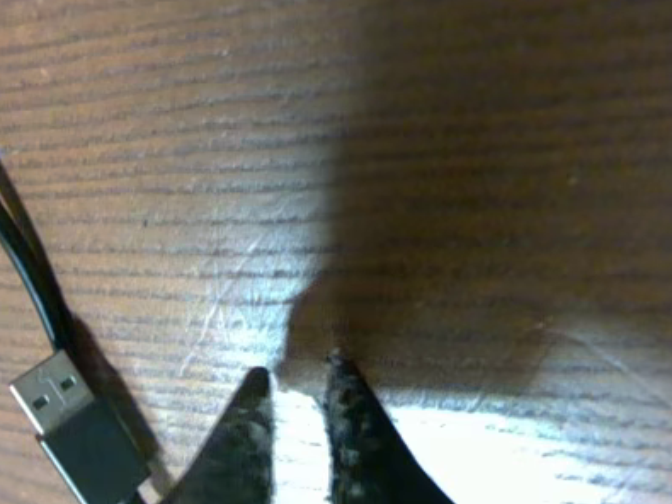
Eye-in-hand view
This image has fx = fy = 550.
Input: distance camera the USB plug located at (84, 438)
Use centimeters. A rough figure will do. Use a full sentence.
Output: The distance between the lens and the USB plug located at (84, 438) is 11 centimeters.
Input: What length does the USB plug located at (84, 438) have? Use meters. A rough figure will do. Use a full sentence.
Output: The actual length of the USB plug located at (84, 438) is close to 0.03 meters.
